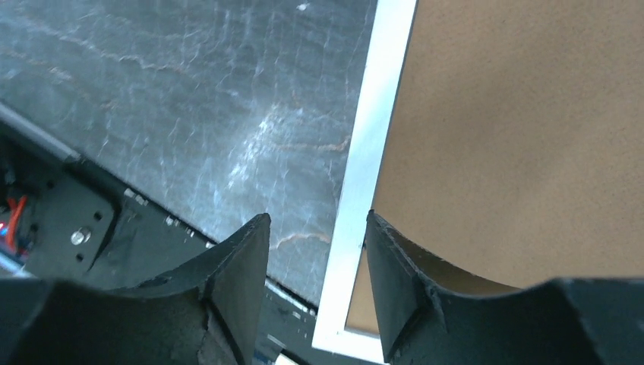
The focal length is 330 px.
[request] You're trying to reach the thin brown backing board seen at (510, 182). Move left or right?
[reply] right
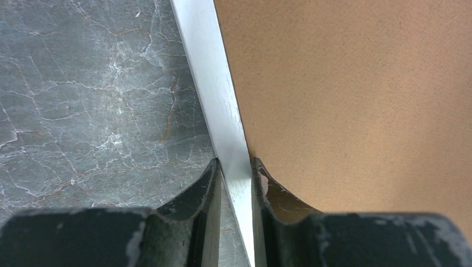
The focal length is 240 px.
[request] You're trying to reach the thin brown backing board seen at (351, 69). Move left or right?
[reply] right
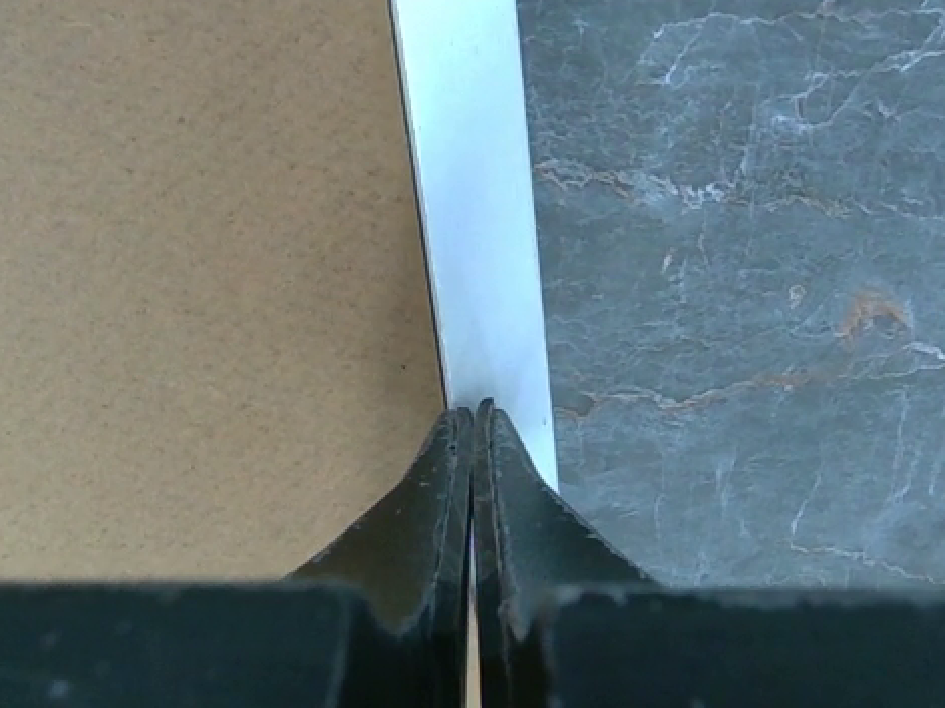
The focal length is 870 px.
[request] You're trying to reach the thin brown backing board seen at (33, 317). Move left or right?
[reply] left
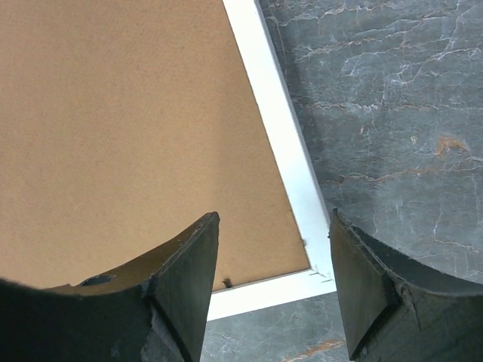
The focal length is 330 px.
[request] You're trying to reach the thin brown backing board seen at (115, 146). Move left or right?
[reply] left
